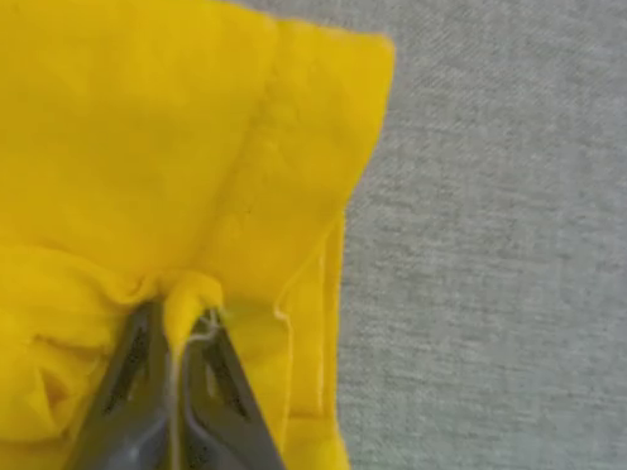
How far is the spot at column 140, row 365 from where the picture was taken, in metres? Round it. 0.09
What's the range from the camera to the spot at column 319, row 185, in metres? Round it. 0.10
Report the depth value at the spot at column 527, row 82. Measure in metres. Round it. 0.12
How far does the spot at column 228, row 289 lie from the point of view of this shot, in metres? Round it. 0.10
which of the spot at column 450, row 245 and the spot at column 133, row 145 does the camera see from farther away spot at column 450, row 245
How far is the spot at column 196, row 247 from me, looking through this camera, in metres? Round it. 0.09
